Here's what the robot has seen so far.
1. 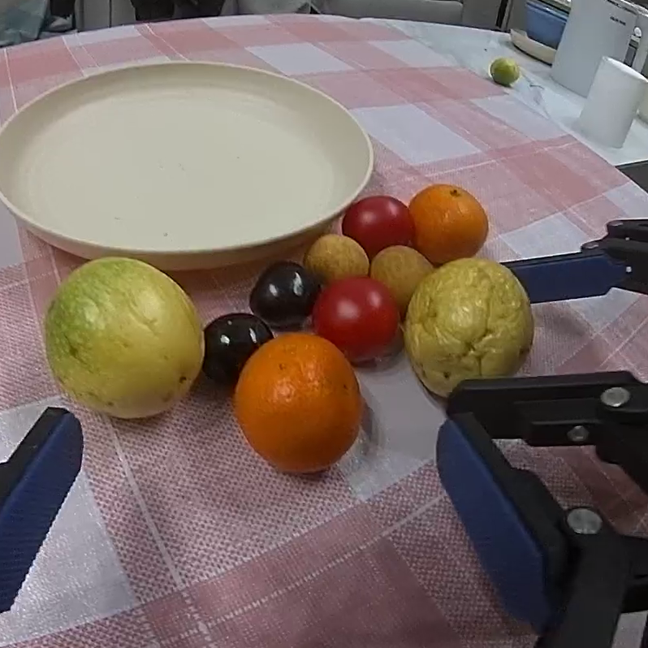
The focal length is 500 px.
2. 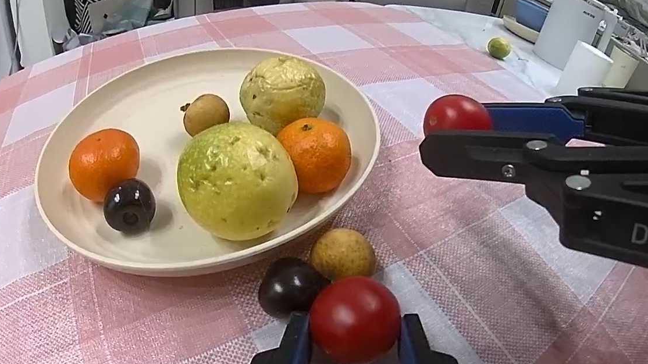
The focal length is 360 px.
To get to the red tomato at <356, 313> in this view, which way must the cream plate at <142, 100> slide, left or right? right
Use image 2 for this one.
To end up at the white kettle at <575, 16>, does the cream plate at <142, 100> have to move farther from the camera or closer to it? farther
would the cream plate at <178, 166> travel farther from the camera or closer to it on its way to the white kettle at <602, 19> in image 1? farther
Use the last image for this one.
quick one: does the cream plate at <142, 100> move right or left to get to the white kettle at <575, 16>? right
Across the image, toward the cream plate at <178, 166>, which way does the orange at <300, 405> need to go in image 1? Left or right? left
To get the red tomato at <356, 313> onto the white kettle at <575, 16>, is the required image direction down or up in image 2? up
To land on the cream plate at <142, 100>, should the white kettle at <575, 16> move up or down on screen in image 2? down
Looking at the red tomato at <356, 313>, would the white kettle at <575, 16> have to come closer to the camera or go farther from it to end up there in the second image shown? closer
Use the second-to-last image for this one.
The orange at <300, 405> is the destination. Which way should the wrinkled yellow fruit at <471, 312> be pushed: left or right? left
